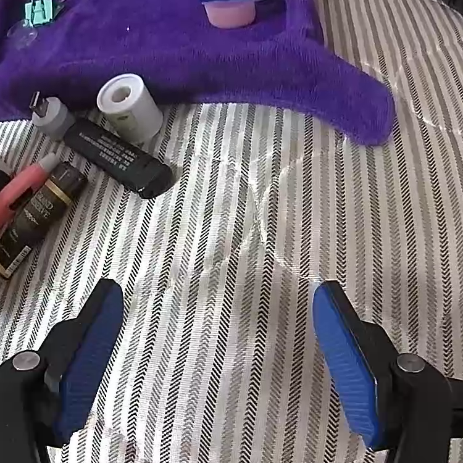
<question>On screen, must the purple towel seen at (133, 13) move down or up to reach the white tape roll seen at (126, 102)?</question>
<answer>down</answer>
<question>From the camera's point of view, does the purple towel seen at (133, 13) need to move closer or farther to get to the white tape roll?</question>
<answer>closer</answer>
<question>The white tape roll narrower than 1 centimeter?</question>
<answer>no</answer>
